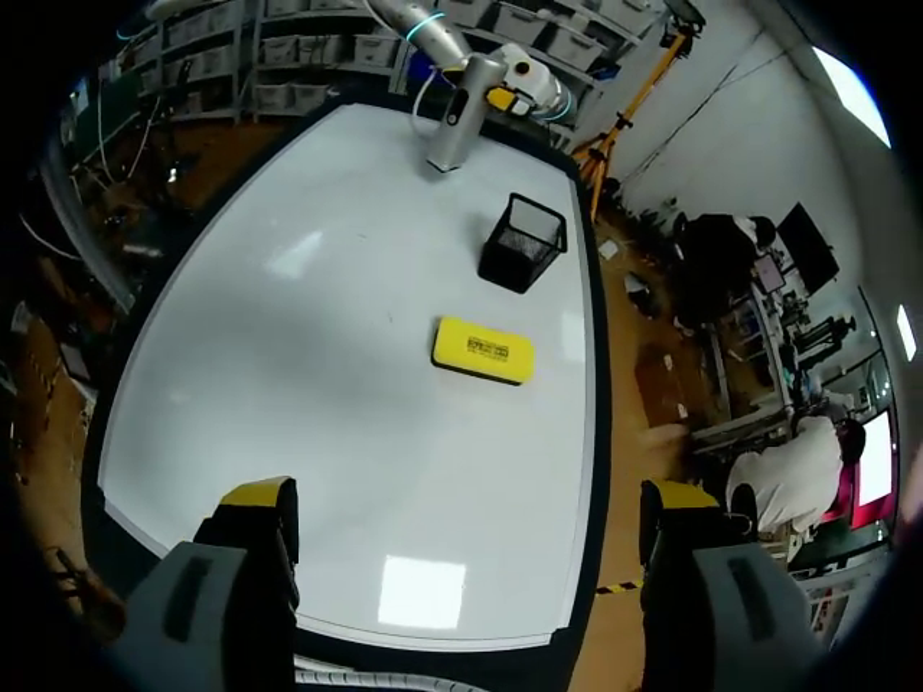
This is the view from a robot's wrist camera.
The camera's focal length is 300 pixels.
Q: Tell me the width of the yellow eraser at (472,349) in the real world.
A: It's about 53 millimeters across.
